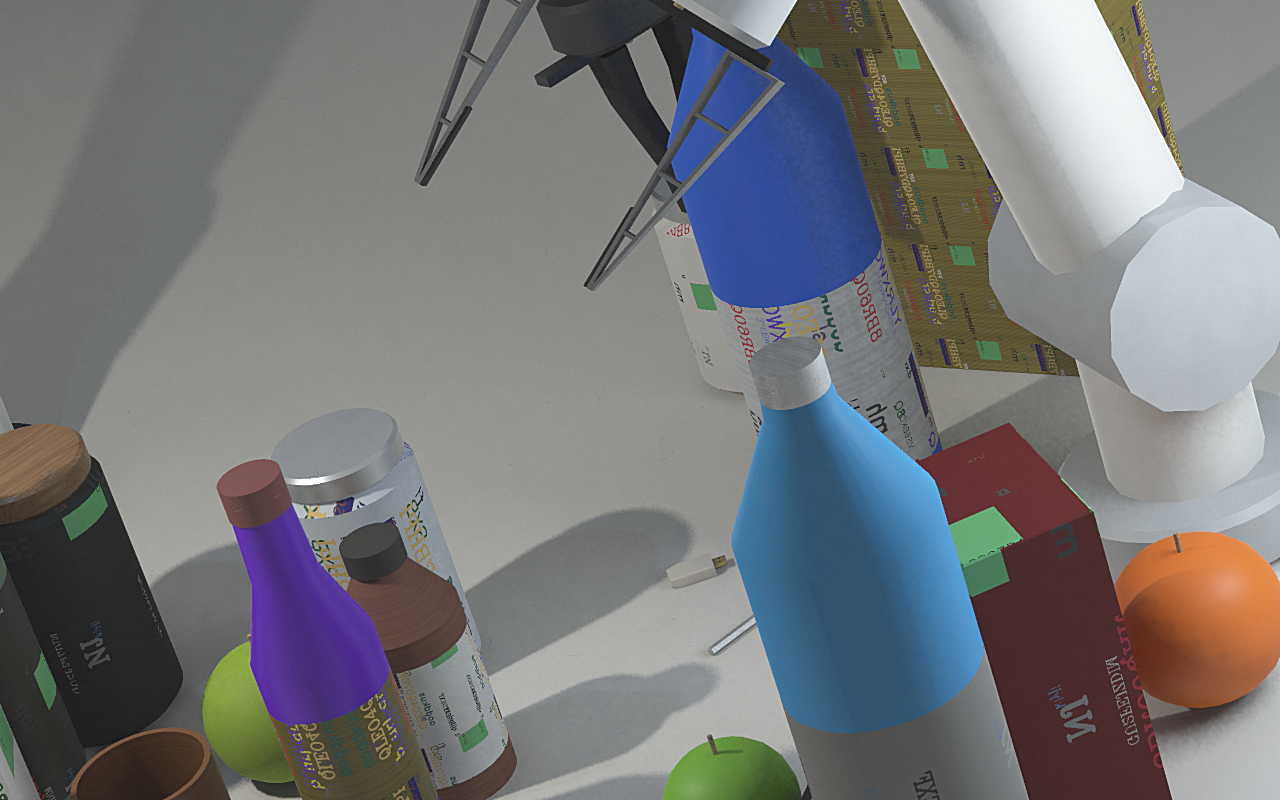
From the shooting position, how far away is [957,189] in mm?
2295

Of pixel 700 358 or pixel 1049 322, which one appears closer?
pixel 1049 322

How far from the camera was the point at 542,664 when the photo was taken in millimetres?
2231

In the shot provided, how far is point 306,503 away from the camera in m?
2.175

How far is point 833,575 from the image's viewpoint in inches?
70.08

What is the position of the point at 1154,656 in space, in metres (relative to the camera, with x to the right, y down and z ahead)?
(0.233, 0.116, 2.002)

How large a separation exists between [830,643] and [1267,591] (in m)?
0.294

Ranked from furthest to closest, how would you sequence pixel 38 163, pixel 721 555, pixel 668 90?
pixel 38 163 → pixel 668 90 → pixel 721 555

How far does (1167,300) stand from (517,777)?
1.289 ft

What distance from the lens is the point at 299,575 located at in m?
2.002

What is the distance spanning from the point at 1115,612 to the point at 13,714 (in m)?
0.562

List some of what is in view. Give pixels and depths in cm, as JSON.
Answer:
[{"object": "box", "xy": [1048, 622], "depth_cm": 189.7}]

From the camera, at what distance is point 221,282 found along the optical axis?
8.893 feet

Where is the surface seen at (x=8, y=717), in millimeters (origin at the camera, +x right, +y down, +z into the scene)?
(-305, 153, 2137)

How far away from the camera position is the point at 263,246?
273.7cm

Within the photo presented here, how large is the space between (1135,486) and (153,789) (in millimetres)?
496

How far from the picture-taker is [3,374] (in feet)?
8.813

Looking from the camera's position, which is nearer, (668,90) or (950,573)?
(950,573)
